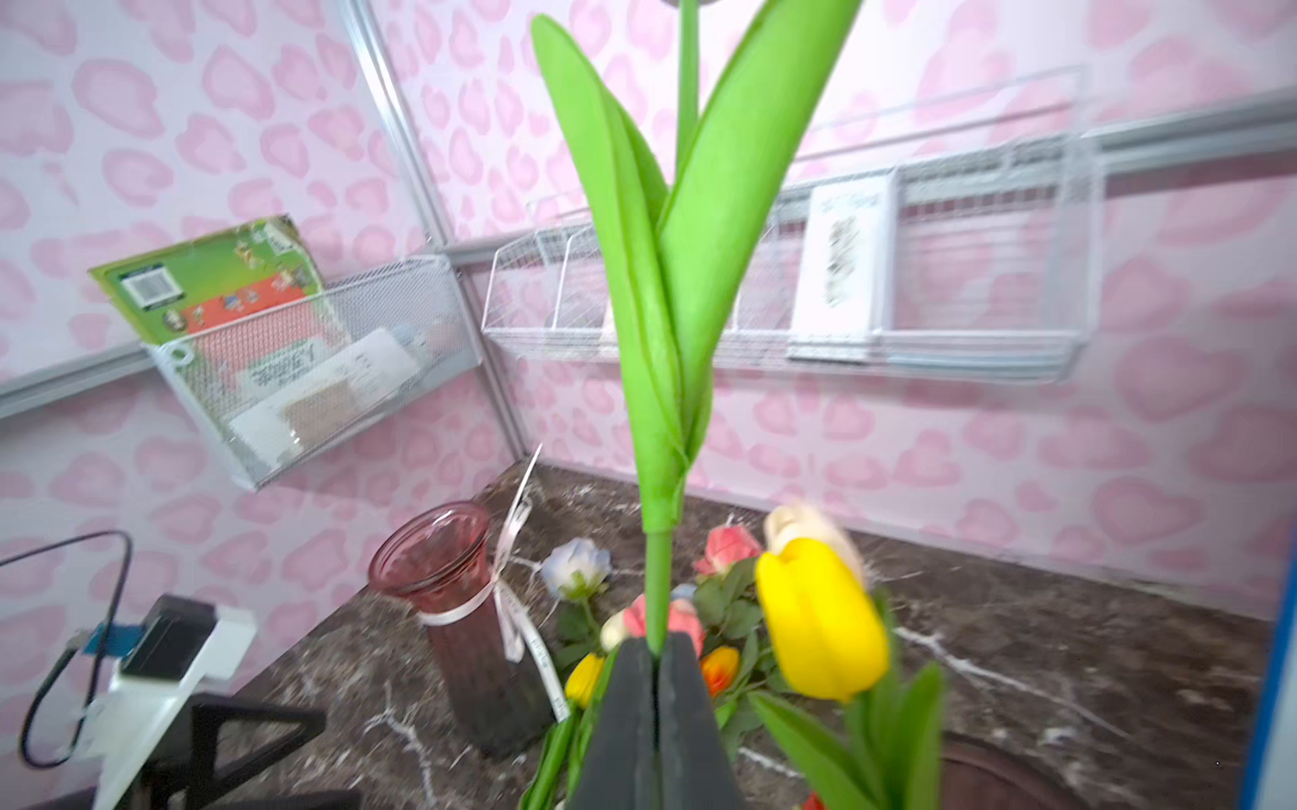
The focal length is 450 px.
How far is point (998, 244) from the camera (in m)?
0.408
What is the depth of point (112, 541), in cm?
52.5
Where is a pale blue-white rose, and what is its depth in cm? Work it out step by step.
Pixel: (578, 563)
Opposite edges: (551, 552), (598, 586)
Size in pixels = √((598 - 551)² + (586 - 552)²) = 58 px
Real size ≈ 7.0 cm
Depth = focal length × real size / size in pixels = 450 × 7.0 / 58 = 54.3 cm
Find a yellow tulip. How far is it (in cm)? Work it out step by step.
Pixel: (821, 617)
Opposite edges: (772, 643), (869, 597)
Size in pixels = √((869 - 772)² + (643 - 597)²) = 107 px
Real size ≈ 3.2 cm
Depth = focal length × real size / size in pixels = 450 × 3.2 / 107 = 13.5 cm
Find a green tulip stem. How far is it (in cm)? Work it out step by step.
Pixel: (659, 538)
Opposite edges: (656, 656), (659, 532)
Size in pixels = √((659 - 656)² + (656 - 532)²) = 124 px
Real size ≈ 2.4 cm
Depth = focal length × real size / size in pixels = 450 × 2.4 / 124 = 8.7 cm
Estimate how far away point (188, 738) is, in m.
0.257
